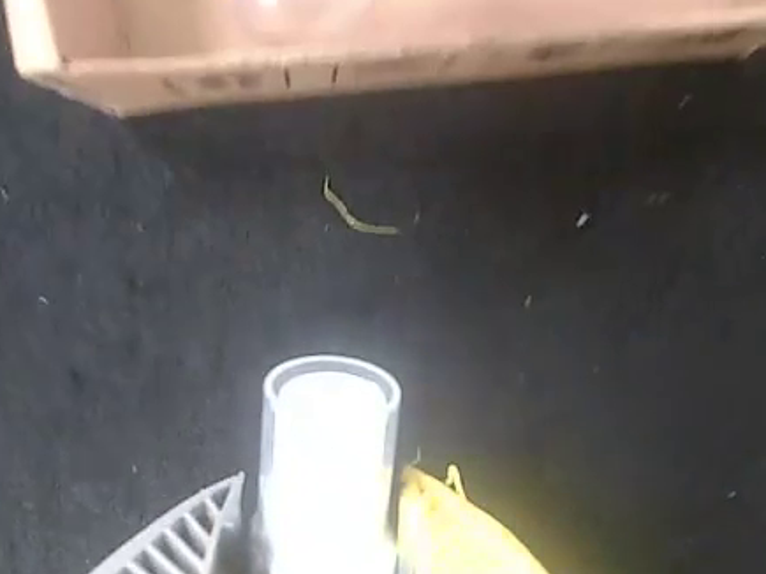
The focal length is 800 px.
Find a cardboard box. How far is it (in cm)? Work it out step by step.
Pixel: (393, 55)
Endpoints: (11, 45), (761, 45)
Size in the image = 761 - 11 = 750 px
True size: about 16.4 cm
Distance = focal length * true size / size in the image = 800 * 16.4 / 750 = 17.5 cm
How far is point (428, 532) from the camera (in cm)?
11.8
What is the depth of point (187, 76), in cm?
16.1
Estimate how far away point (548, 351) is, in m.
0.210
